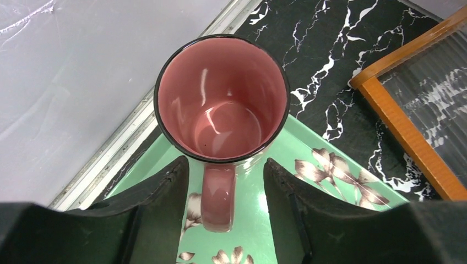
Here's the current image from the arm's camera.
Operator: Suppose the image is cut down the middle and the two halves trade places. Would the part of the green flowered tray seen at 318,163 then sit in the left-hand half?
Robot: Yes.
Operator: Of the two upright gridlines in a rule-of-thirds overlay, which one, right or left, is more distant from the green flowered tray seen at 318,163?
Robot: Left.
